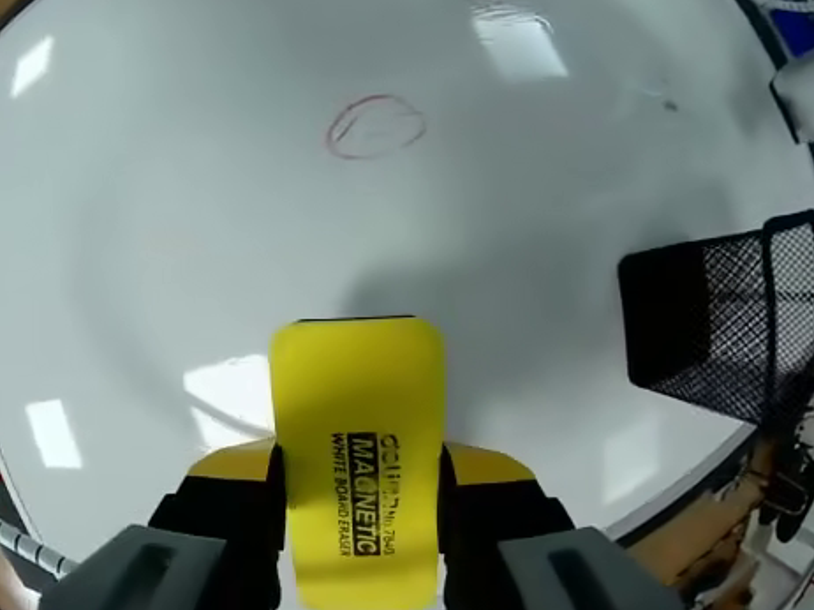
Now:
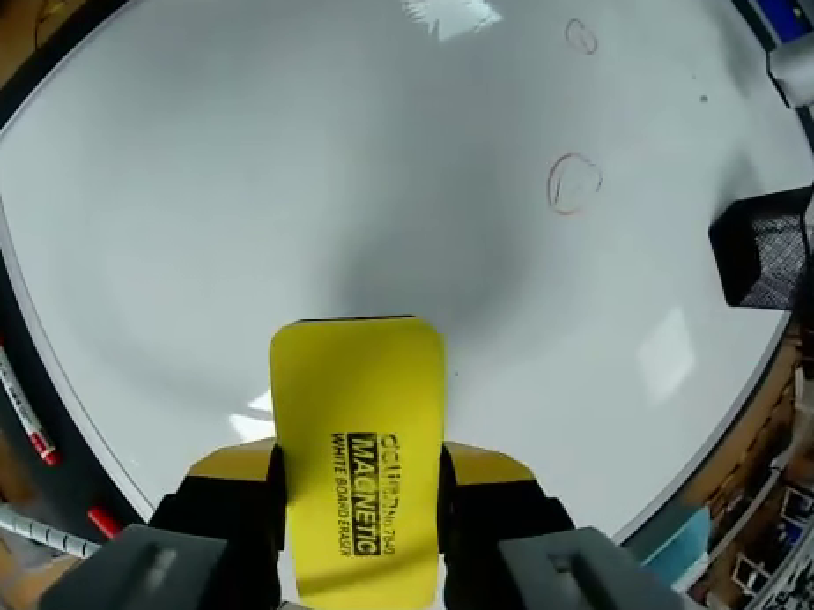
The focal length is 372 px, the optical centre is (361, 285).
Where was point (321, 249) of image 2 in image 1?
[108, 148]
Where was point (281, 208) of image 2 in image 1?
[101, 112]
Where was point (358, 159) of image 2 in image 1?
[165, 79]
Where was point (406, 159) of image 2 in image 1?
[198, 81]
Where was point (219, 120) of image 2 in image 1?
[105, 42]
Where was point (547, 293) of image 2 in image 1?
[281, 242]
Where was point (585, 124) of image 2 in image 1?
[429, 71]
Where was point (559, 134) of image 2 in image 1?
[380, 75]
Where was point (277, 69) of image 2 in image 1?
[157, 6]
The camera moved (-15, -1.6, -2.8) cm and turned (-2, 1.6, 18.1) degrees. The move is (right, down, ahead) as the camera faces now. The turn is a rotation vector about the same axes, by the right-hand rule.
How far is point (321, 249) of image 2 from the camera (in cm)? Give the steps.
In image 1: (108, 148)
Lens distortion: too large to triangulate
Depth by eye: about 19.1 cm
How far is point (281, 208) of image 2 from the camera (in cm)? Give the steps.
In image 1: (101, 112)
Lens distortion: too large to triangulate
Depth by eye: about 19.1 cm
